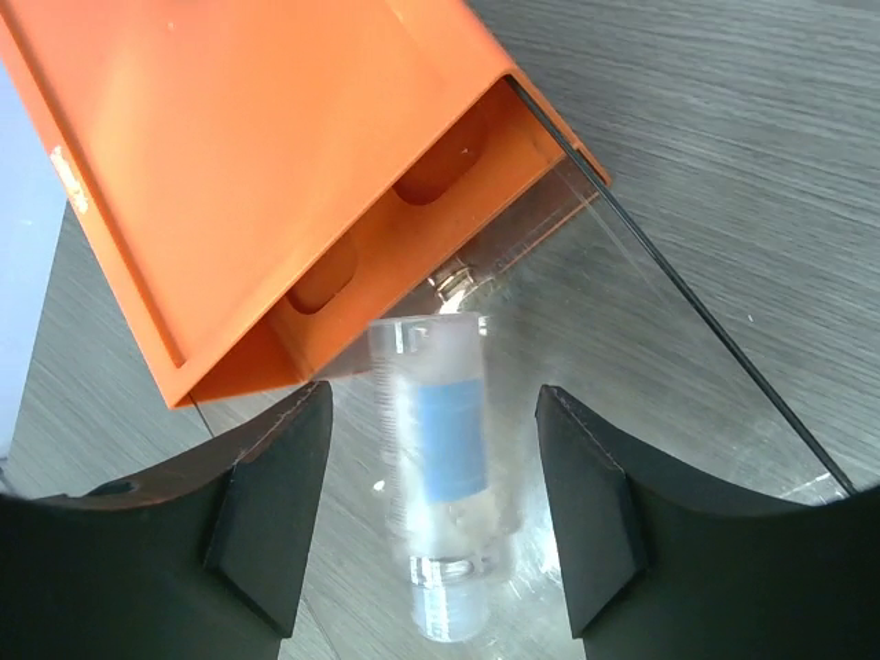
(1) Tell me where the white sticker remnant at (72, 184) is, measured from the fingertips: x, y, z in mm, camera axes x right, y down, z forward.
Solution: (-145, -76, 64)
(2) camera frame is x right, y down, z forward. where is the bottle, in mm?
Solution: (-4, 15, 182)
